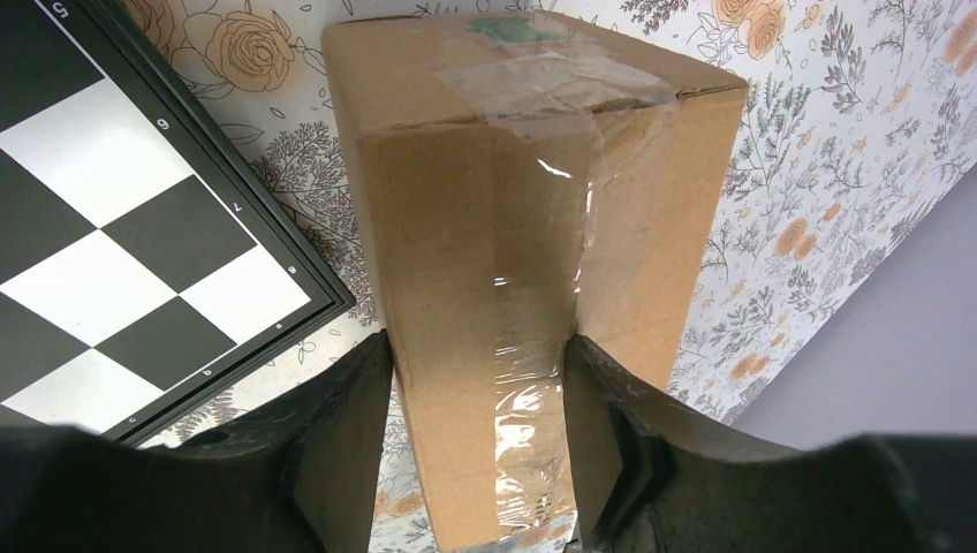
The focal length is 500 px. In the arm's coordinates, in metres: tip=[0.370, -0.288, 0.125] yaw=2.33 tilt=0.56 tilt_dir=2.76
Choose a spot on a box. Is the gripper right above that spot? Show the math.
Box: at (537, 133)
Where the gripper would land: (483, 344)
Error right in the image ~ 0.005 m
Error up in the image ~ 0.068 m
Image right, in the arm's axes = (cos(yaw), sin(yaw)) = (cos(2.33), sin(2.33)) = (-0.688, 0.725)
Image up, in the arm's axes = (-sin(yaw), cos(yaw)) = (-0.725, -0.688)
Move = error right * image right + error up * image up = 0.005 * (-0.688, 0.725) + 0.068 * (-0.725, -0.688) = (-0.053, -0.043) m
Goal = tip + move = (0.370, -0.288) + (-0.053, -0.043) = (0.317, -0.331) m
Length of the move = sqrt((-0.053)**2 + (-0.043)**2) = 0.068 m
Lined up (within 0.02 m)? 0.068 >= 0.02, so no
